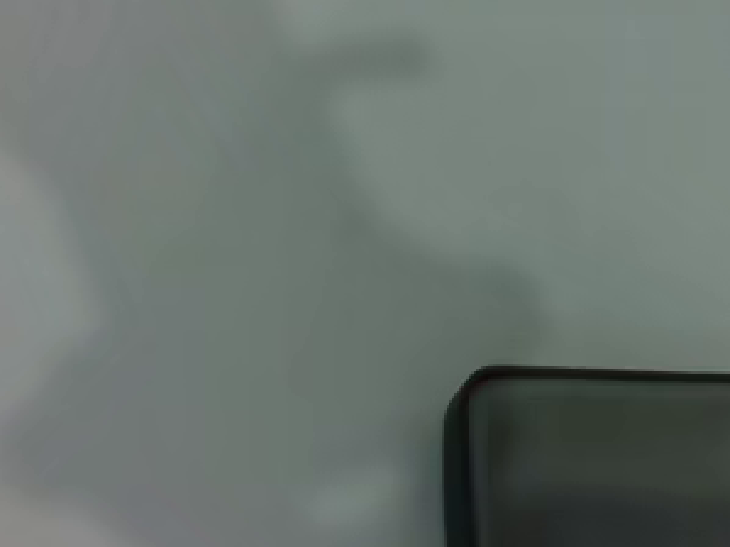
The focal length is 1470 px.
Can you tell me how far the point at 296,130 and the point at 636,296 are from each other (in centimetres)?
7.1

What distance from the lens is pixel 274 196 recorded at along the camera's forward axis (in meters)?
0.270

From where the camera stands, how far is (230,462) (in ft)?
0.836

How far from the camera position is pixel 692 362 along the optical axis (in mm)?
274

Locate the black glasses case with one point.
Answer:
[604,511]

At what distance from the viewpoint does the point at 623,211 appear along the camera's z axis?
28.2cm

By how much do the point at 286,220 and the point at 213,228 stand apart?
0.043 feet

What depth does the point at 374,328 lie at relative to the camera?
266 mm

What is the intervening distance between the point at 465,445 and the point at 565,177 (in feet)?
0.209

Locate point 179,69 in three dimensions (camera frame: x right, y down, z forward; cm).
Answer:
(-3.4, -3.7, 27.4)

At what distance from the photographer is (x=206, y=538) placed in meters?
0.250

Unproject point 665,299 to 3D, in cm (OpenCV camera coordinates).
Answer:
(5.7, 0.5, 27.8)

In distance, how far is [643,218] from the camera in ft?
0.927

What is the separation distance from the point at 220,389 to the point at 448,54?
7.9 centimetres

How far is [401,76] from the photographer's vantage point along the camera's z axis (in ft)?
0.926
